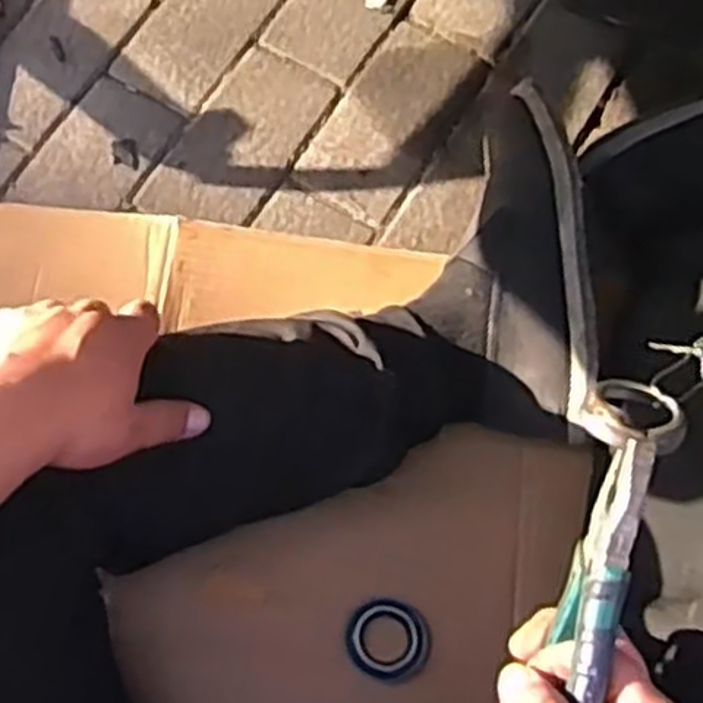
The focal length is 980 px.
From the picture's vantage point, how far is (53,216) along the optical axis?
81.2 cm

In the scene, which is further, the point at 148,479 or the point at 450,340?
the point at 450,340

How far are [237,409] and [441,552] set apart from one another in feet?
0.671

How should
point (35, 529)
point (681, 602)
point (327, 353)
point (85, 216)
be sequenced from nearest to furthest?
point (35, 529) < point (681, 602) < point (327, 353) < point (85, 216)

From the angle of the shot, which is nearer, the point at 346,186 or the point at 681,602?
the point at 681,602

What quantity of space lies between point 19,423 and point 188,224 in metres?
0.335

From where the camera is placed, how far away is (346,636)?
0.705 metres

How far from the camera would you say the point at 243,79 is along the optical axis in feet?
2.873

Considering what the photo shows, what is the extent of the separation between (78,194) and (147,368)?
300 millimetres

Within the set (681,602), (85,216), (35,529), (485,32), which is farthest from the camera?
(485,32)

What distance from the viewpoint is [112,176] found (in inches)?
32.94

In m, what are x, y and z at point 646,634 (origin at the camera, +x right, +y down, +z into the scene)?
(0.174, 0.168, 0.593)

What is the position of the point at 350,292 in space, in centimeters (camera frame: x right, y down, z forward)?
(-0.1, -4.8, 78.8)

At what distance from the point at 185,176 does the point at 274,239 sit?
0.100 metres

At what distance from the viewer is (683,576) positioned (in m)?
0.607

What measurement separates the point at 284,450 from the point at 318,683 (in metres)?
0.169

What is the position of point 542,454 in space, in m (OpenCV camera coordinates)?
(0.144, 0.079, 0.756)

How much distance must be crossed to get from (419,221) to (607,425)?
0.372 meters

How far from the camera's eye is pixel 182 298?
786 millimetres

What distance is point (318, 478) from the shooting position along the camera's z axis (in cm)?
70.0

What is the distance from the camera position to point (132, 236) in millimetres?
802

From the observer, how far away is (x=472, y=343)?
2.360 feet

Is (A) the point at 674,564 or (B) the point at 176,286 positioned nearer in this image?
(A) the point at 674,564
